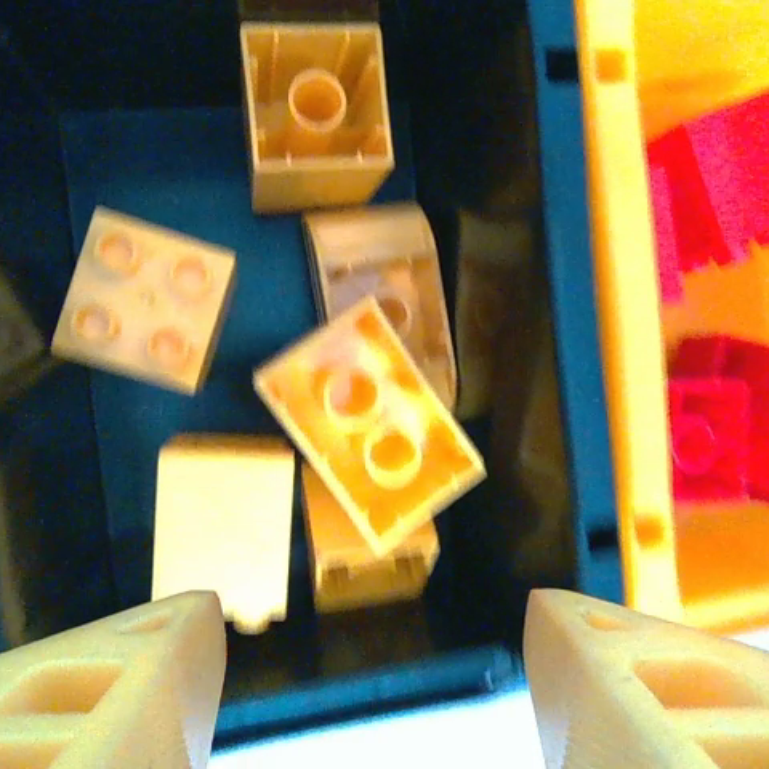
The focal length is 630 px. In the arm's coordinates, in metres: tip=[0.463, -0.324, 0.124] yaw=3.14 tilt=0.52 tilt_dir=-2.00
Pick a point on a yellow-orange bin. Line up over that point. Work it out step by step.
Yellow-orange bin: at (612, 319)
Going straight down, the gripper lands at: (312, 533)
Gap right in the image ≈ 0.050 m
Gap up in the image ≈ 0.047 m
Image right, in the arm's axes = (cos(yaw), sin(yaw)) = (cos(3.14), sin(3.14)) = (-1.000, 0.002)
Image up, in the arm's axes = (-sin(yaw), cos(yaw)) = (-0.002, -1.000)
Move = gap right × image right + gap up × image up = 0.050 × (-1.000, 0.002) + 0.047 × (-0.002, -1.000) = (-0.050, -0.047) m
New position = tip + move = (0.463, -0.324) + (-0.050, -0.047) = (0.413, -0.371) m
Length of the move = √((-0.050)² + (-0.047)²) = 0.069 m
Already lined up (within 0.02 m)? 0.069 ≥ 0.02, so no
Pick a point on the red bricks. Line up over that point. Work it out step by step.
Red bricks: at (731, 169)
Going straight down, the gripper lands at: (312, 533)
Gap right in the image ≈ 0.117 m
Gap up in the image ≈ 0.095 m
Image right, in the arm's axes = (cos(yaw), sin(yaw)) = (cos(3.14), sin(3.14)) = (-1.000, 0.002)
Image up, in the arm's axes = (-sin(yaw), cos(yaw)) = (-0.002, -1.000)
Move = gap right × image right + gap up × image up = 0.117 × (-1.000, 0.002) + 0.095 × (-0.002, -1.000) = (-0.117, -0.095) m
New position = tip + move = (0.463, -0.324) + (-0.117, -0.095) = (0.346, -0.419) m
Length of the move = √((-0.117)² + (-0.095)²) = 0.151 m
Already lined up (within 0.02 m)? 0.151 ≥ 0.02, so no
